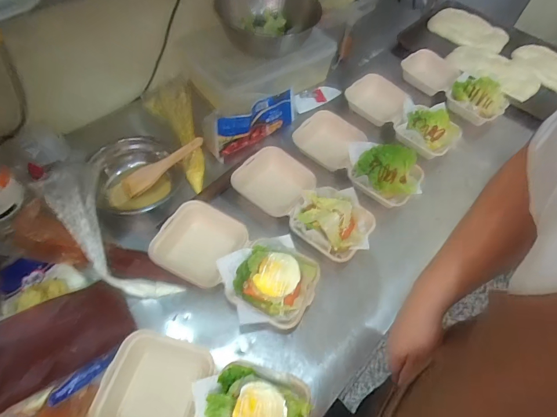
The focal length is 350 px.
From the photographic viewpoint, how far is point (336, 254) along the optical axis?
26.94 inches

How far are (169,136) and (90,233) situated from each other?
44.1 cm

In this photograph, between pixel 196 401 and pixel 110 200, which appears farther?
pixel 110 200

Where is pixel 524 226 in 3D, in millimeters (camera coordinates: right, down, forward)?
(270, 19, 386)

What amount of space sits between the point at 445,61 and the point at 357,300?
34.69 inches

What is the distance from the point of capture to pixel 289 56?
91.8cm

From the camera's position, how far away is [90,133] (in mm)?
925

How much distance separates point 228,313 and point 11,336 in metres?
0.328

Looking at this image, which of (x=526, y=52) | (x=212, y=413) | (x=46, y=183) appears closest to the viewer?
(x=212, y=413)

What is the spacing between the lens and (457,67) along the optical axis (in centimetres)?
115.7

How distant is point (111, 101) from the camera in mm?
1010

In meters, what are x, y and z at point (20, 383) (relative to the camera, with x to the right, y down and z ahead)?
(-0.369, 0.251, 0.505)

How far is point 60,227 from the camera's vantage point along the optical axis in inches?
25.19

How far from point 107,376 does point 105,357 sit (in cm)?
5.9

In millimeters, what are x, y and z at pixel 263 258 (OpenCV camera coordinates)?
(-28, 91, 641)

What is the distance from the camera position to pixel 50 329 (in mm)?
553

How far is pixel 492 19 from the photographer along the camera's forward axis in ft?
5.679

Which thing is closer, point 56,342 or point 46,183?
point 56,342

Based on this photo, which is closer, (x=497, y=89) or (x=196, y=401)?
(x=196, y=401)

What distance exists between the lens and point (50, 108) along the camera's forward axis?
3.096ft

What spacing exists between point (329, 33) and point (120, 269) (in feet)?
3.379

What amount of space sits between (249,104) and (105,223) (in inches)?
18.46

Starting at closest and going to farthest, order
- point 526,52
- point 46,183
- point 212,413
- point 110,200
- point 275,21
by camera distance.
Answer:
point 212,413
point 46,183
point 110,200
point 275,21
point 526,52
